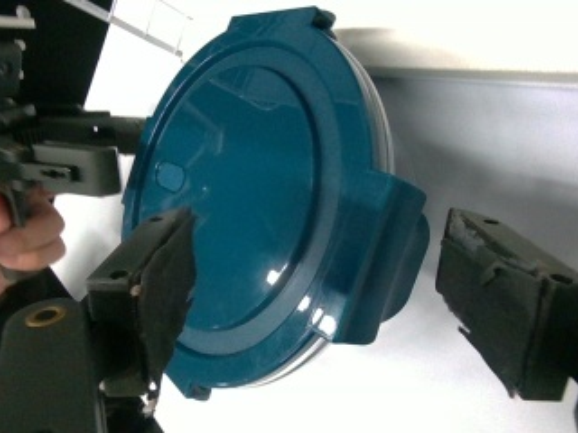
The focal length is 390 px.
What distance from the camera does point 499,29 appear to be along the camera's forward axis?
149mm

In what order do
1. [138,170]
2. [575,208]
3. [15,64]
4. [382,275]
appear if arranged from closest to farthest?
[382,275], [575,208], [138,170], [15,64]

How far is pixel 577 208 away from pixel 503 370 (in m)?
0.087

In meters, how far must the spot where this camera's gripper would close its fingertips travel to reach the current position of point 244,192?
0.041

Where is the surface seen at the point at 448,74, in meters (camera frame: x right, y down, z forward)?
(0.067, -0.060, 0.166)

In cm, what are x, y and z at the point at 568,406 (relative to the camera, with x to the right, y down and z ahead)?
(9.0, 6.1, 12.8)

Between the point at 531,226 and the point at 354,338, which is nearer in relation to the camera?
the point at 354,338

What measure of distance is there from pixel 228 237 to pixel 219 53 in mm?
83

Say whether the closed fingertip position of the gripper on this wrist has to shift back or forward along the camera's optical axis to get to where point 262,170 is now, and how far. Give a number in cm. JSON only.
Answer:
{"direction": "forward", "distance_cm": 2.7}

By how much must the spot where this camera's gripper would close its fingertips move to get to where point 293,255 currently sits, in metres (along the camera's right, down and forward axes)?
(-0.004, 0.006, 0.012)

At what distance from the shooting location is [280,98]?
141mm

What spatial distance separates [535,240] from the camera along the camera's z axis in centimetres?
14.1

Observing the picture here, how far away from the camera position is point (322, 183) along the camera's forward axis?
12.3 centimetres

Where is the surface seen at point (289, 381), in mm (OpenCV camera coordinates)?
(0, 85, 201)

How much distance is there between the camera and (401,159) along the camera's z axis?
181 millimetres

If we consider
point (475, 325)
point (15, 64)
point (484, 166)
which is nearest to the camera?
point (475, 325)

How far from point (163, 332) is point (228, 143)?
94mm

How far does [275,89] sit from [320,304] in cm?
7.9

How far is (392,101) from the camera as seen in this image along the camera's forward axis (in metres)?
0.188

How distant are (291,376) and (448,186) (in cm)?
12.0

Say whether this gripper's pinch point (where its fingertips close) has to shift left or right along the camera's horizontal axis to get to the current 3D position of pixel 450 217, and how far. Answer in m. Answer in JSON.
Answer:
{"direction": "right", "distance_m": 0.034}

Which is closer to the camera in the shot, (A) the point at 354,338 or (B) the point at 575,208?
(A) the point at 354,338

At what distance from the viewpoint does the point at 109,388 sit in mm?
68

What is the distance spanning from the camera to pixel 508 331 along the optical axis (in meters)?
0.076

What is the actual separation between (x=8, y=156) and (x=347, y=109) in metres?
0.167

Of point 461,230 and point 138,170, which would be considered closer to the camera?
point 461,230

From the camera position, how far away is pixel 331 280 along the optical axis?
0.114 metres
